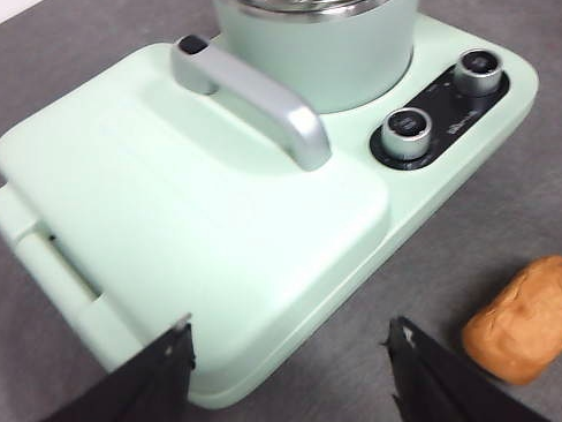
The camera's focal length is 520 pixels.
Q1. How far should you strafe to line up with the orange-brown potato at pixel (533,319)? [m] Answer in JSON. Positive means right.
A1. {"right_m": 0.142}

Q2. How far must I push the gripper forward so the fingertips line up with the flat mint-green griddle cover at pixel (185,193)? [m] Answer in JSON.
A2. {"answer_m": 0.197}

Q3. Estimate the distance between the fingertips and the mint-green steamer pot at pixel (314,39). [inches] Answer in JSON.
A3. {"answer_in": 10.3}

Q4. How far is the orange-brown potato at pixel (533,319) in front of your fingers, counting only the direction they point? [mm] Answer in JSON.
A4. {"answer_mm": 152}

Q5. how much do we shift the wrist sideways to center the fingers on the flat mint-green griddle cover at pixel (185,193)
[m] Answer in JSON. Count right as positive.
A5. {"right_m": -0.067}

